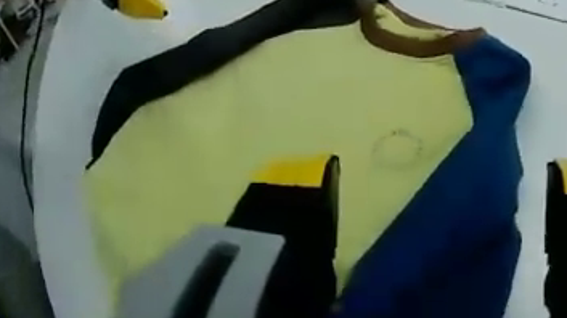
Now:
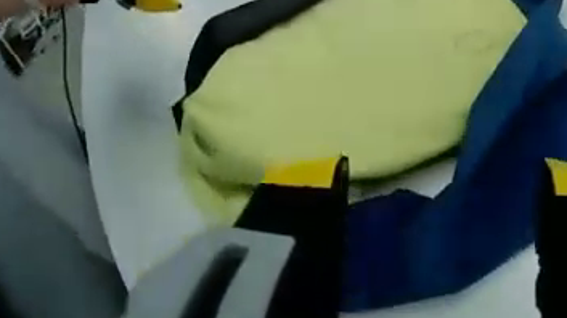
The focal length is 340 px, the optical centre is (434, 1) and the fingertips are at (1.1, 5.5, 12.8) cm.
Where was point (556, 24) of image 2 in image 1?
[509, 135]
